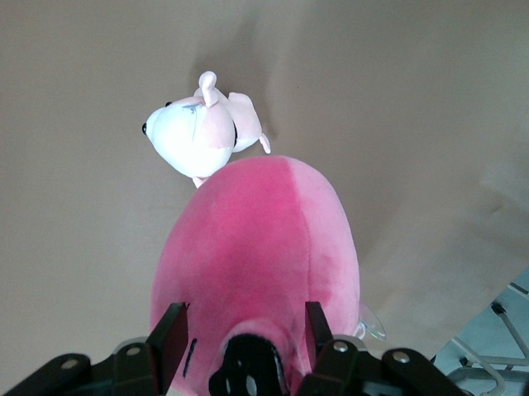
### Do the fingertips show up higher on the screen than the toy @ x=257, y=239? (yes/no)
No

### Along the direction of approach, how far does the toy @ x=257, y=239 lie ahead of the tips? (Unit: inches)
0.5 in

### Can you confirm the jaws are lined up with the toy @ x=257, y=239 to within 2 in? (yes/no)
Yes

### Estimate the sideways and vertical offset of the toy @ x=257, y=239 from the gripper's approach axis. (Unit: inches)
Right by 0.2 in, then up by 1.4 in

